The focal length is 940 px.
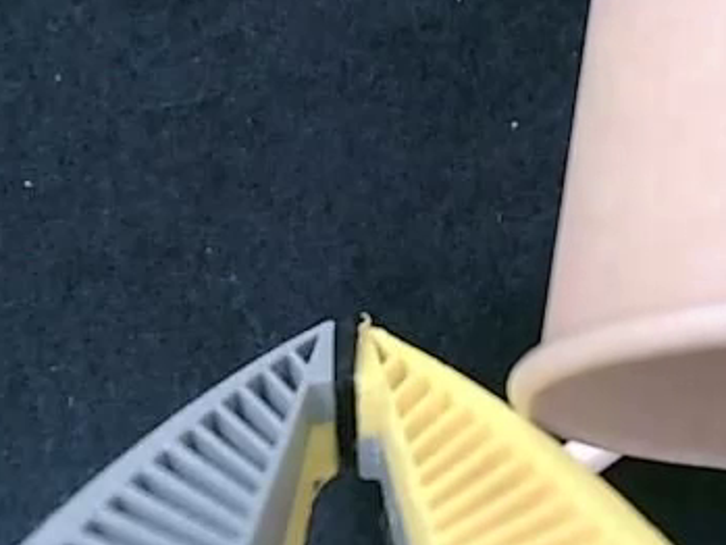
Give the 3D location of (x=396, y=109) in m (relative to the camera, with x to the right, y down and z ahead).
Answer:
(0.005, -0.024, 0.139)

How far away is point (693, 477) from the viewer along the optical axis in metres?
0.137

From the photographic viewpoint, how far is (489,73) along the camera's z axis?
138 millimetres

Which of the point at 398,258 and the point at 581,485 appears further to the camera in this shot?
the point at 398,258

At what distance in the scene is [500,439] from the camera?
10.3cm

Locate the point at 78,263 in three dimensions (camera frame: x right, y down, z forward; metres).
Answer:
(-0.042, -0.002, 0.142)

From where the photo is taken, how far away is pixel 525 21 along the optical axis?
138 mm

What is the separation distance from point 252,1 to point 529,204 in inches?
2.03

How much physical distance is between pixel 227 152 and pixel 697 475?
0.083 m

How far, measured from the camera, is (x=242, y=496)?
9.7 cm

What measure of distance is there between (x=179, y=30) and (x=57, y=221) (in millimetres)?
34

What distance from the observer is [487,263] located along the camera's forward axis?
138 millimetres

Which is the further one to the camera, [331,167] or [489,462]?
[331,167]

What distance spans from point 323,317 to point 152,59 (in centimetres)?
4.7

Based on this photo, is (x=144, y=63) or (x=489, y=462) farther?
(x=144, y=63)

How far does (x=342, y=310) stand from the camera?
5.50 inches

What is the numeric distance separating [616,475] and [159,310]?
0.232 ft

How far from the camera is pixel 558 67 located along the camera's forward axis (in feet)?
0.452

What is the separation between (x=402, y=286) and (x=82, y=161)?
0.169ft

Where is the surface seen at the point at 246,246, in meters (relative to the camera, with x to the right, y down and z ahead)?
(-0.017, -0.004, 0.141)

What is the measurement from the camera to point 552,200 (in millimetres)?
138
